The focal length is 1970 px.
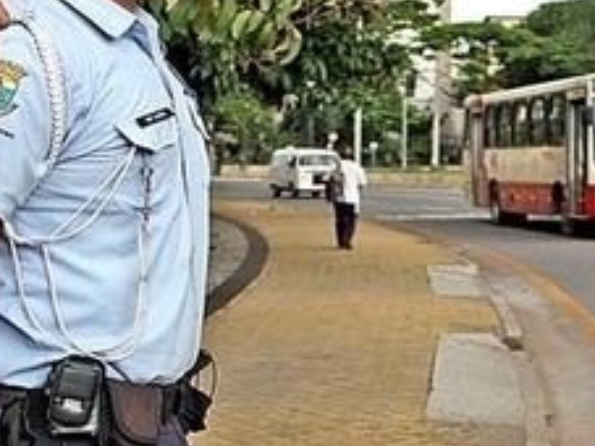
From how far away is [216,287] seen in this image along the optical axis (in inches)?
840

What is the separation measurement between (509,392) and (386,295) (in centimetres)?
782

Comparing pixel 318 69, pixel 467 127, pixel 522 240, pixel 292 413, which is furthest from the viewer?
pixel 467 127

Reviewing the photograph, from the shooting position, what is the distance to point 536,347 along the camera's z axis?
15715 millimetres

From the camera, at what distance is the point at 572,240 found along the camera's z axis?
32.9m

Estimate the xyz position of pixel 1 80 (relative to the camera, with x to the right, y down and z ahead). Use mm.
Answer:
(-448, -216, 3057)

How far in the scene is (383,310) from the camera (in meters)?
17.8

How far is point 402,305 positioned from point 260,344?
3873 mm

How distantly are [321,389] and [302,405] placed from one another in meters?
0.75

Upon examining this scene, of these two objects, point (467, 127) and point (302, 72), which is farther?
point (467, 127)

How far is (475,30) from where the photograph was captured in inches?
2901

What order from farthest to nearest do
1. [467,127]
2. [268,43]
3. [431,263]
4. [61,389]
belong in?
[467,127] > [431,263] > [268,43] > [61,389]

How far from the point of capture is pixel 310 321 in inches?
658

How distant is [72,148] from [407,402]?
27.1 ft

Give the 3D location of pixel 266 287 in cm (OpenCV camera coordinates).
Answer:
(-33, 69, 2108)

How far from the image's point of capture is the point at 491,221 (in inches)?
1643

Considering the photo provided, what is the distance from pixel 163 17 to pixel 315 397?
20.8ft

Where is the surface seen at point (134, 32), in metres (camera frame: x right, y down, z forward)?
(-0.27, -0.32, 3.38)

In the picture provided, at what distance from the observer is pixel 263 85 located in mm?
19588

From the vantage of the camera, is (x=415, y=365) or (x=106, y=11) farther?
(x=415, y=365)

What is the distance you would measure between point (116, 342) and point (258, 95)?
21.5m

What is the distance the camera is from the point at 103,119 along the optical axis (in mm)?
3209

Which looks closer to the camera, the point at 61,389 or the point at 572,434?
the point at 61,389
